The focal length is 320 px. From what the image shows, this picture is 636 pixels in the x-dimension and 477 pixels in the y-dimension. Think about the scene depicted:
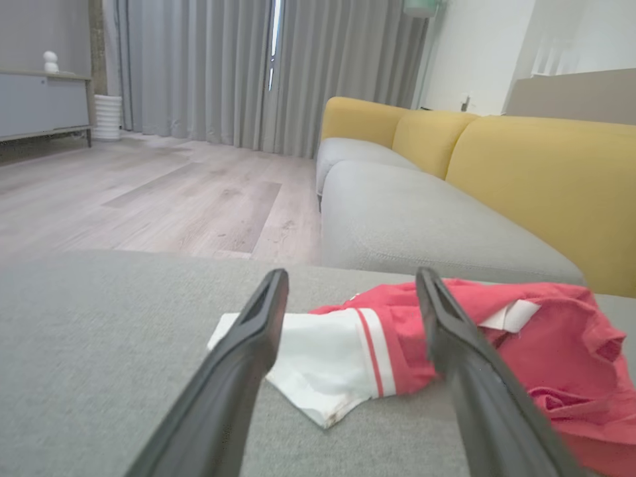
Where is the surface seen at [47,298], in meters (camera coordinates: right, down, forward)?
(-0.254, 0.057, 0.319)

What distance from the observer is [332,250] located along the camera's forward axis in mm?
795

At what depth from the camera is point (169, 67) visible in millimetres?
3311

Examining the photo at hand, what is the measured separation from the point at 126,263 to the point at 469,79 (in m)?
2.41

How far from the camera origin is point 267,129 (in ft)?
11.56

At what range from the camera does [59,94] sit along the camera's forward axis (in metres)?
2.16

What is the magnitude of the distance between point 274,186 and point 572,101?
1.69 meters

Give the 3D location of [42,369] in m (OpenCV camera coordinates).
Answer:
(-0.195, 0.093, 0.236)

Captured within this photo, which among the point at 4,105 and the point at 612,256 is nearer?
the point at 612,256

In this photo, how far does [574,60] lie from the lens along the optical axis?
1.55 m

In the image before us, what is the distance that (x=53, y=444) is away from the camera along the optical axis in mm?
186

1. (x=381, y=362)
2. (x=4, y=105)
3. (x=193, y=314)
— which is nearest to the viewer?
(x=381, y=362)

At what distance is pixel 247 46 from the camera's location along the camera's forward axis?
3.25 metres

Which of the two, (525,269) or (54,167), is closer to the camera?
(525,269)

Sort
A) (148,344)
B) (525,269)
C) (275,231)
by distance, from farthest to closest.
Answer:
(275,231)
(525,269)
(148,344)

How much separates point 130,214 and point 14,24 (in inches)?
70.23

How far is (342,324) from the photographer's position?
0.766 feet

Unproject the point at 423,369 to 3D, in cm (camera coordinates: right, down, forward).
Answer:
(7.7, 9.6, 22.6)

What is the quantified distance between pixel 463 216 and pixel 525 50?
1.39m

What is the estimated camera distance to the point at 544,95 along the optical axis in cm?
140.6

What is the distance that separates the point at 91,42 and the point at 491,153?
3.08 meters

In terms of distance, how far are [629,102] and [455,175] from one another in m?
0.68
